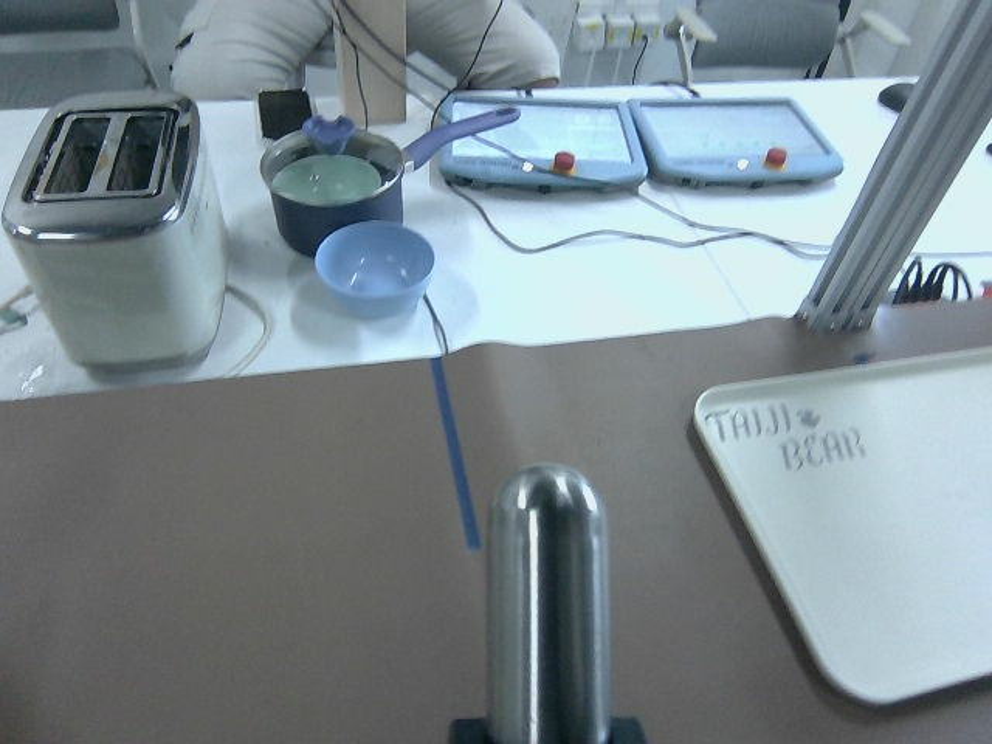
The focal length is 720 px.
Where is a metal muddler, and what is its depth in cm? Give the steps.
Pixel: (549, 597)
Edges: (489, 604), (608, 604)
Apparent span = 608 - 489 = 119 px
Real span: about 2.2 cm
Distance from the camera = focal length * real span / apparent span = 720 * 2.2 / 119 = 13.3 cm
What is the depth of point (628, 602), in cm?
51.9
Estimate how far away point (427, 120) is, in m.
1.161
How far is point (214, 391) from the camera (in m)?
0.630
